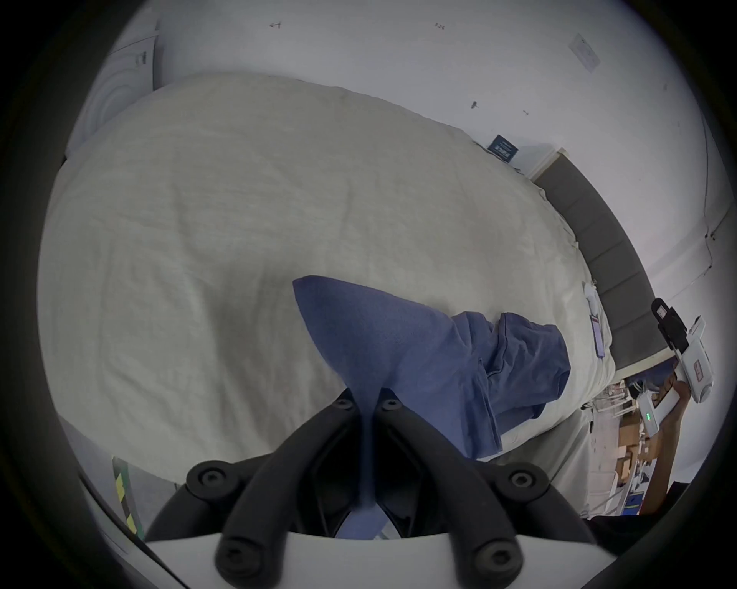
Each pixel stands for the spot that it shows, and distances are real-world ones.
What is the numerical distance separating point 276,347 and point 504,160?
1451mm

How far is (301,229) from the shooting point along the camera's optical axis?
0.245 metres

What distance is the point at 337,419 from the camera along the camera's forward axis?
3.12 inches

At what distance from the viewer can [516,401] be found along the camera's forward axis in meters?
0.226

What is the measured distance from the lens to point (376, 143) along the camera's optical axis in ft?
1.318

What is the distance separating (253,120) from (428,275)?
459 millimetres

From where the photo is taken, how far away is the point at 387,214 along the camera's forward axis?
30.8cm

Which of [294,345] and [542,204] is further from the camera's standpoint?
[542,204]

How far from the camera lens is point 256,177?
0.253 metres

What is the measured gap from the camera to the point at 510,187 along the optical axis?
64.1cm

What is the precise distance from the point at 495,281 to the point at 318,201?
1.056ft

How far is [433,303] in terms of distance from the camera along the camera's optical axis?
275 mm

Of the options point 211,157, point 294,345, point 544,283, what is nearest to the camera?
point 294,345

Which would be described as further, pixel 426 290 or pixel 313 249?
pixel 426 290

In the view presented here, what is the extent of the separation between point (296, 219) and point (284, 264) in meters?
0.067

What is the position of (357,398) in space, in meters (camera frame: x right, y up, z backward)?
(-0.006, -0.051, -0.100)

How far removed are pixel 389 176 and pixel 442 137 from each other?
0.497 m

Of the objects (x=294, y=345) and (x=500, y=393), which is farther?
(x=500, y=393)

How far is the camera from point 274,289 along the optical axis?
20.5 centimetres

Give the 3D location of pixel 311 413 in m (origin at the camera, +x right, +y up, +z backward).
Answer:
(-0.052, -0.106, -0.172)

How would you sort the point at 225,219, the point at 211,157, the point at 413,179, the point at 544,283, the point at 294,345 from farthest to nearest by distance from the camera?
the point at 544,283 > the point at 413,179 > the point at 211,157 > the point at 225,219 > the point at 294,345

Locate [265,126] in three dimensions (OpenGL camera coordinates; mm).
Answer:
(-203, 330, -309)

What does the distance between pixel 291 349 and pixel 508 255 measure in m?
0.452
